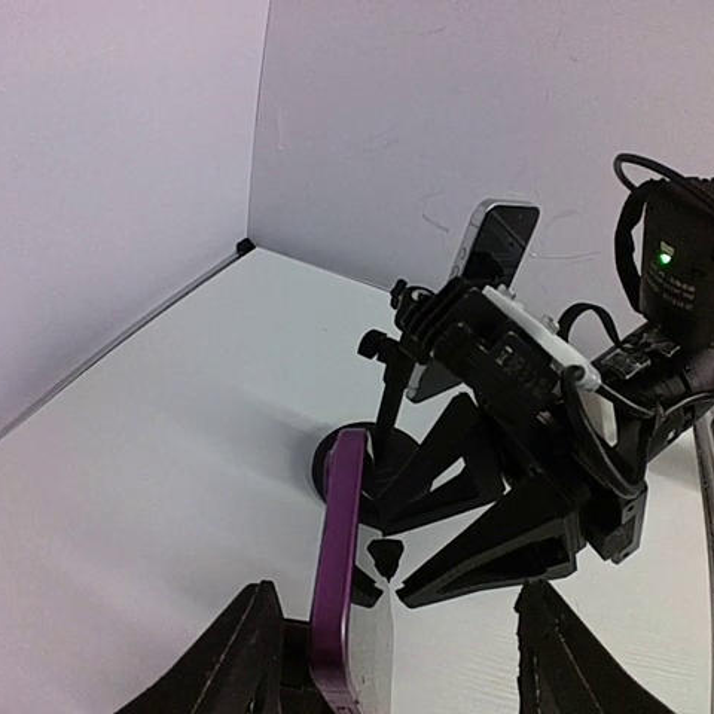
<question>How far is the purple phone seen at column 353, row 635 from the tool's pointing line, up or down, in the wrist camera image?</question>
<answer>1.4cm down</answer>
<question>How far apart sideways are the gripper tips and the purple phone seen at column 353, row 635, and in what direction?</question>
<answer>0.9cm left</answer>
